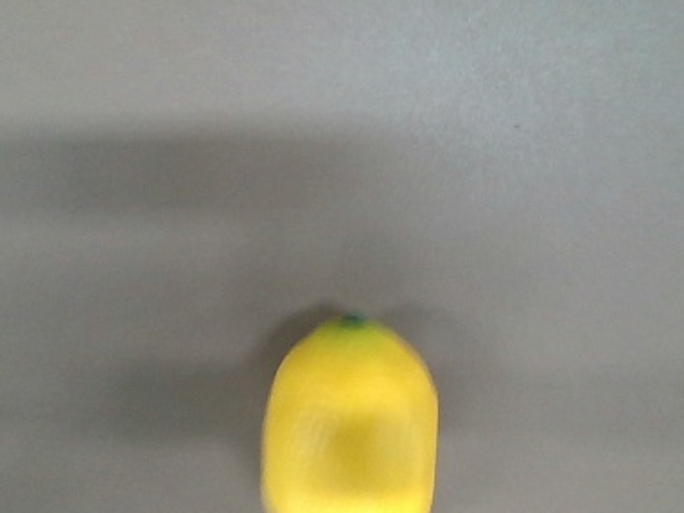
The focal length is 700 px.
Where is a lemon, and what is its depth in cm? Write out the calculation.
Position in the image: (354, 413)
Edges: (263, 443), (435, 443)
Span in pixels = 435 - 263 = 172 px
True span: about 5.7 cm
Distance from the camera = focal length * true span / span in pixels = 700 * 5.7 / 172 = 23.2 cm
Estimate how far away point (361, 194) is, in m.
0.250
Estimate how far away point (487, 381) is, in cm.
26.6
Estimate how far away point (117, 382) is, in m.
0.272
